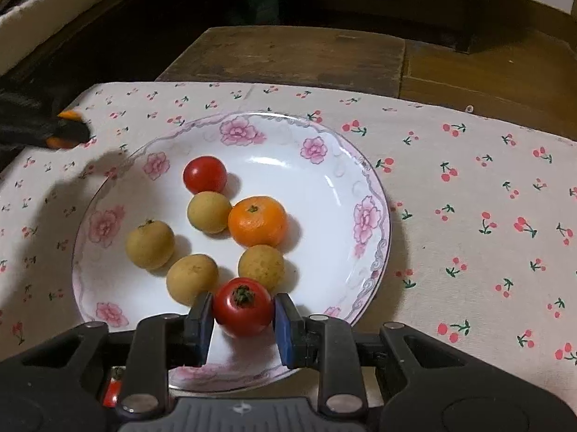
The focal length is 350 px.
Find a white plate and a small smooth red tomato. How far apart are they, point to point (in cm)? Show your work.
White plate: pixel (335, 248), depth ≈ 19.1 cm
Small smooth red tomato: pixel (242, 305), depth ≈ 13.4 cm
Gap in the image plane ≈ 5.6 cm
Depth gap = 19.1 - 13.4 = 5.7 cm
Total distance = √(gap in the image plane² + depth gap²) = √(5.6² + 5.7²) = 8.0 cm
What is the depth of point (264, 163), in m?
0.241
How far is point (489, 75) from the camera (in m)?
0.662
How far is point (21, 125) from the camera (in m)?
0.176
